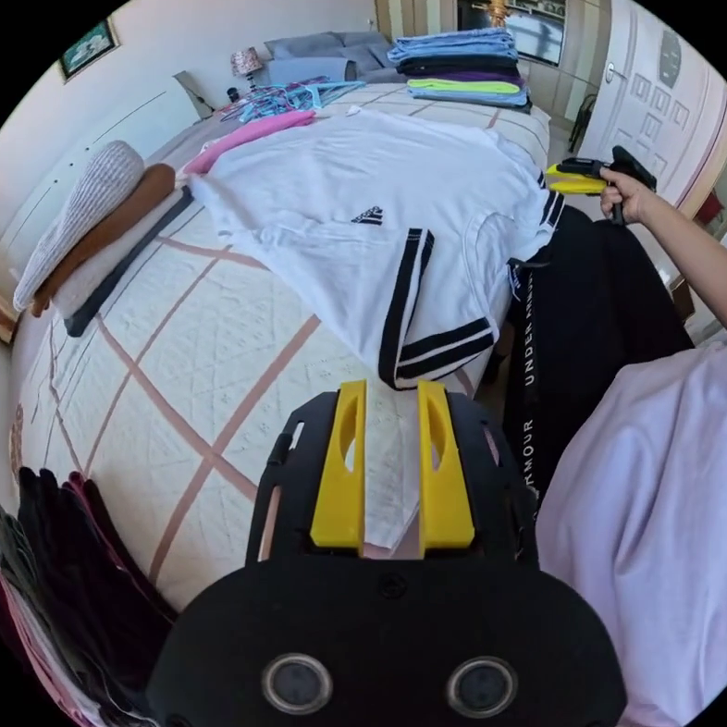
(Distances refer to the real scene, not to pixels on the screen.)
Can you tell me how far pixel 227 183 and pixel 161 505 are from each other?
0.60 metres

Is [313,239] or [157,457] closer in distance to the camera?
[157,457]

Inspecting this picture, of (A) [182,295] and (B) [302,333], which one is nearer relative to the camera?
(B) [302,333]

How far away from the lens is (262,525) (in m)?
0.06

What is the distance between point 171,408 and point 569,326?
48.2 cm

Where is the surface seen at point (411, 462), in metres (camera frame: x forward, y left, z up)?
(0.220, -0.043, -0.089)

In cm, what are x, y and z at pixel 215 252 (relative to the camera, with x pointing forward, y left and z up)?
(33.9, 22.3, 16.8)

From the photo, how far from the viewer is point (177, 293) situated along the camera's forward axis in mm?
320

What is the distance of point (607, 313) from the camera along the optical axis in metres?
0.26

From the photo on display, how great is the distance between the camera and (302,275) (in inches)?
10.01

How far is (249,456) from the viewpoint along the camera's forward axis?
0.21 m

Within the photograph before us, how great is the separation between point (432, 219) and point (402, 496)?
1.039ft

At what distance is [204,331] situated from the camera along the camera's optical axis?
27.4 cm

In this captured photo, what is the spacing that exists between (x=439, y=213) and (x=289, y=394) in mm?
285

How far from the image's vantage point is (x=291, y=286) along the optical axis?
261 millimetres

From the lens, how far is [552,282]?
1.012 feet

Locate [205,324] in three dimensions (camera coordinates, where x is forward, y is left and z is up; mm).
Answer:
(279, 188, 50)

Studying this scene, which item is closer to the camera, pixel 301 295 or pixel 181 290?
pixel 301 295

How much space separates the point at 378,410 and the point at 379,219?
23.3 cm

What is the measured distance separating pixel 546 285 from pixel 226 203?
522 mm

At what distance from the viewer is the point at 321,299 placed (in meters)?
0.25
